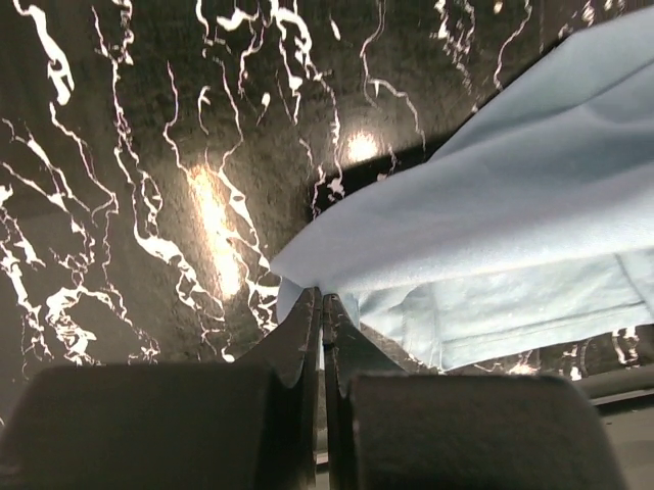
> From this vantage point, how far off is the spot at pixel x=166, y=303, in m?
0.281 meters
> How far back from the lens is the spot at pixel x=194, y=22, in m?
0.233 meters
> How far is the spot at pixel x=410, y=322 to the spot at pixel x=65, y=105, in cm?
26.2 centimeters
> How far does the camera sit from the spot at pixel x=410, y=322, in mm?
281 millimeters
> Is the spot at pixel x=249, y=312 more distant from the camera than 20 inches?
No
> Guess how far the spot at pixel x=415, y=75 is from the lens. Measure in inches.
9.9 inches
